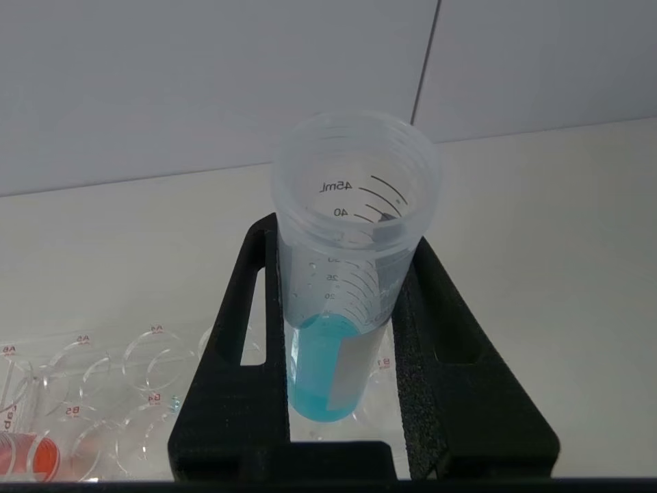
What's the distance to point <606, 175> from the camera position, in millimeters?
Close to 430mm.

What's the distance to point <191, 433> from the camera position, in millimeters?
Close to 66mm.

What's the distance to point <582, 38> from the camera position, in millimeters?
Close to 381mm.

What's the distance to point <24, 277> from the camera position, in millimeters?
Close to 329mm.

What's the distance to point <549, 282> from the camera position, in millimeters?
Close to 353mm.

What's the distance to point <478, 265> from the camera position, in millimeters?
Close to 359mm.

